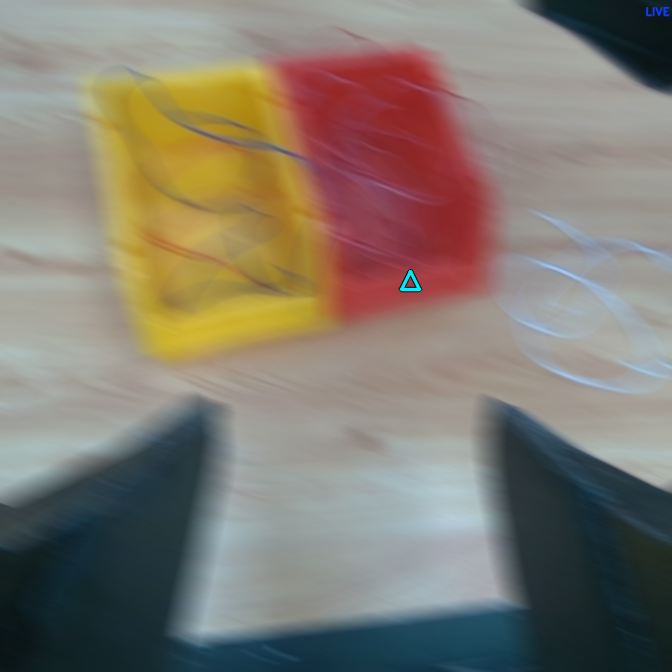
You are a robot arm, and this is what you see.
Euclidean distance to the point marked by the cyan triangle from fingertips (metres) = 0.283
